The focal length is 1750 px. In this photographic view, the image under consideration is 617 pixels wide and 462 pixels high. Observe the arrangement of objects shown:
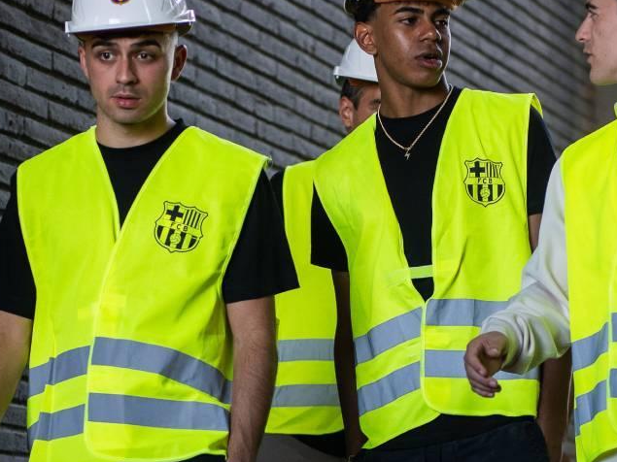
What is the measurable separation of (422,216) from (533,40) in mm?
6981

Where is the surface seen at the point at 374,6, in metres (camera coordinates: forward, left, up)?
(5.20, -0.20, 0.67)

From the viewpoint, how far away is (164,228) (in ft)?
14.0

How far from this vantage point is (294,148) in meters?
8.56

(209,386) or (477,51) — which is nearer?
(209,386)

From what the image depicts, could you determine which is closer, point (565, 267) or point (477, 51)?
point (565, 267)

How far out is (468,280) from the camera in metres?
4.66

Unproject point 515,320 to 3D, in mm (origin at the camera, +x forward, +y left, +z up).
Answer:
(3890, -462, -201)

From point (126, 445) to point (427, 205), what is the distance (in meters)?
1.17

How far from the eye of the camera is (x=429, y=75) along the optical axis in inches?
194

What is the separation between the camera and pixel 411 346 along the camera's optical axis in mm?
4657

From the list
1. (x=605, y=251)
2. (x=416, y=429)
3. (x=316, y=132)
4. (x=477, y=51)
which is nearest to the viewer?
(x=605, y=251)

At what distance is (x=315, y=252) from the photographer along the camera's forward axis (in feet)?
16.5

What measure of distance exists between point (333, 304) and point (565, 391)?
119 centimetres

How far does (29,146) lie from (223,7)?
169 centimetres

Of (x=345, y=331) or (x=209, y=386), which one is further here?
(x=345, y=331)

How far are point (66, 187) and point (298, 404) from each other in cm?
146

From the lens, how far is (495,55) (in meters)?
10.9

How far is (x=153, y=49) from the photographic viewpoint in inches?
176

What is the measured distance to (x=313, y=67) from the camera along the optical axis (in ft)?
28.7

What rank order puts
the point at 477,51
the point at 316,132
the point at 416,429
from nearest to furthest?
1. the point at 416,429
2. the point at 316,132
3. the point at 477,51

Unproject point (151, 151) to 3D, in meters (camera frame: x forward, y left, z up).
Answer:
(4.41, 0.39, 0.20)

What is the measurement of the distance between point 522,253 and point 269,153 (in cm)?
372
